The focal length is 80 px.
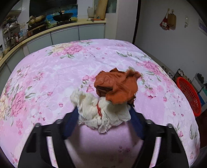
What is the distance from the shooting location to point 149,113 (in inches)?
4.89

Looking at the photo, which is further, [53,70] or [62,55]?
[62,55]

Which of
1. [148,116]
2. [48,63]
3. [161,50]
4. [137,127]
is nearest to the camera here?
[137,127]

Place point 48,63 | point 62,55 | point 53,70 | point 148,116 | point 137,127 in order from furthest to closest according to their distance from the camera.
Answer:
point 62,55 → point 48,63 → point 53,70 → point 148,116 → point 137,127

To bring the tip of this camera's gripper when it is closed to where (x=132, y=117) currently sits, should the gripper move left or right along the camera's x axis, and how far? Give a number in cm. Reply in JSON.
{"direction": "right", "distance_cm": 3.8}

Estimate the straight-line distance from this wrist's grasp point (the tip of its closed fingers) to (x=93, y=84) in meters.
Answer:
0.05

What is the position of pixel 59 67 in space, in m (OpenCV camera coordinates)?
(-0.125, -0.053, 0.201)

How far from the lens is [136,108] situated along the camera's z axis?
0.13 meters

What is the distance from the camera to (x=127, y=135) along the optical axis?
0.10 meters

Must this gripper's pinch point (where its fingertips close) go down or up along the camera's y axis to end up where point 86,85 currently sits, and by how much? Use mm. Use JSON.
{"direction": "up", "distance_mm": 35}

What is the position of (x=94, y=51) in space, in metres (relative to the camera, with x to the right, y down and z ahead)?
(-0.031, -0.123, 0.267)

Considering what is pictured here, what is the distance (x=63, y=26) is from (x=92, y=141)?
109.3 cm

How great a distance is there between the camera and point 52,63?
21.5 cm

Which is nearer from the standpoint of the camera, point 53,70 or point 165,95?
point 165,95

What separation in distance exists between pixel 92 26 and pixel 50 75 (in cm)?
101.6

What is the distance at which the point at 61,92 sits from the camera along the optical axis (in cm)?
14.6

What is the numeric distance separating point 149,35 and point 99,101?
2.35m

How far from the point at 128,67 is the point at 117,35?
2.800 ft

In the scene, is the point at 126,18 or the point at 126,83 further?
the point at 126,18

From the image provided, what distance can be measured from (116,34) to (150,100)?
947 mm

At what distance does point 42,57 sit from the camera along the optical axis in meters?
0.24

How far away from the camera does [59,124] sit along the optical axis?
66 mm

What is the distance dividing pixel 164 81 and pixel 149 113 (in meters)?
0.12

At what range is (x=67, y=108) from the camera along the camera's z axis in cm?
12.6

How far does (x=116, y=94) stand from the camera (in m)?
0.07

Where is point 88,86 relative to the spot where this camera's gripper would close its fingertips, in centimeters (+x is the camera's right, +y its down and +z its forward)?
(-3.1, -3.4, 3.2)

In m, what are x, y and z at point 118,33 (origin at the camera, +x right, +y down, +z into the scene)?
(0.187, -0.641, 0.814)
